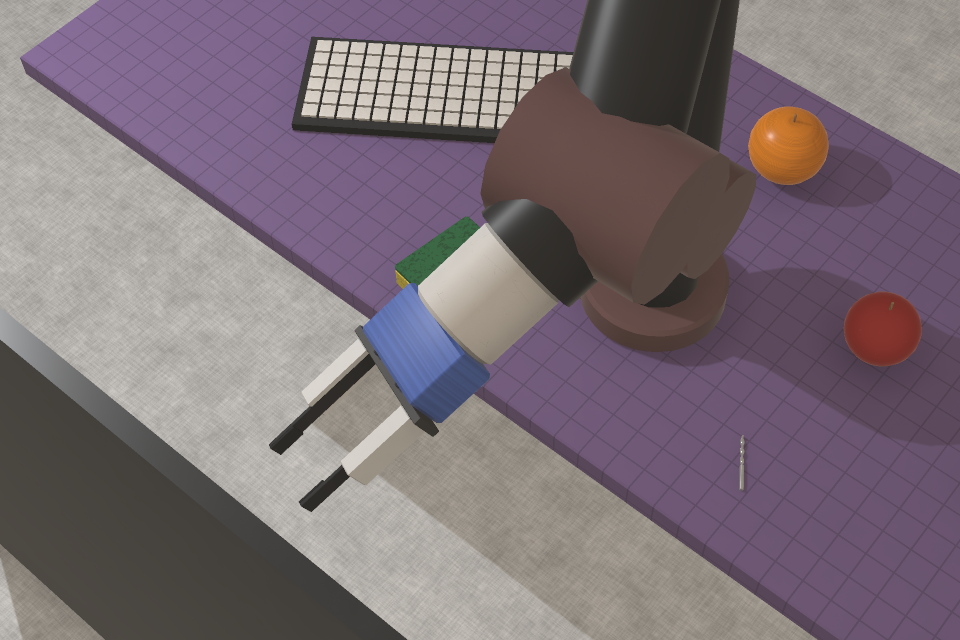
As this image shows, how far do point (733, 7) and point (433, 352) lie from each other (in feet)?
1.164

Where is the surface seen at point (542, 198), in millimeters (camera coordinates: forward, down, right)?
(890, -75, 39)

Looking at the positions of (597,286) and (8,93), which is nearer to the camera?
(597,286)

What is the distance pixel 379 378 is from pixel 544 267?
1387 millimetres

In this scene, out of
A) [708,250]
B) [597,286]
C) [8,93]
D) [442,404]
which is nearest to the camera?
[442,404]

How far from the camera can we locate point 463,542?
6.896 feet

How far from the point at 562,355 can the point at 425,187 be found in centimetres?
24.9

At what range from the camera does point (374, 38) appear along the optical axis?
5.316 ft

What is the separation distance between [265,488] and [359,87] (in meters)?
0.803

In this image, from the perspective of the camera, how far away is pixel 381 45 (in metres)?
1.590

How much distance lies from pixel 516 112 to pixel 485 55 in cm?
70.5

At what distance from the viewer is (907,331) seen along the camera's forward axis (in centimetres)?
132.1

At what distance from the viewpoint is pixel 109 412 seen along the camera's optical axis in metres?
1.104

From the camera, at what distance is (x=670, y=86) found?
895 mm

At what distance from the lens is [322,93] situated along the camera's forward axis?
155.6 centimetres

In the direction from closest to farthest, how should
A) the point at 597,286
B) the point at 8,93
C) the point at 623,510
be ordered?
the point at 597,286 → the point at 623,510 → the point at 8,93

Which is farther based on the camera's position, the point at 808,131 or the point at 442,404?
the point at 808,131

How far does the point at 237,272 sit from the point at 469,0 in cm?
87.5

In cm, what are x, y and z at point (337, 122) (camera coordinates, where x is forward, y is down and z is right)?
(153.2, -21.0, -15.1)

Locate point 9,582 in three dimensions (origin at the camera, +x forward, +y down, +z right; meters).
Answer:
(2.077, 0.378, -0.678)

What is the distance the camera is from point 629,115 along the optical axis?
0.887 metres

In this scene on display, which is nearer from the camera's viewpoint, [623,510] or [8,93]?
[623,510]

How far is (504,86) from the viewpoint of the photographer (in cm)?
155.3
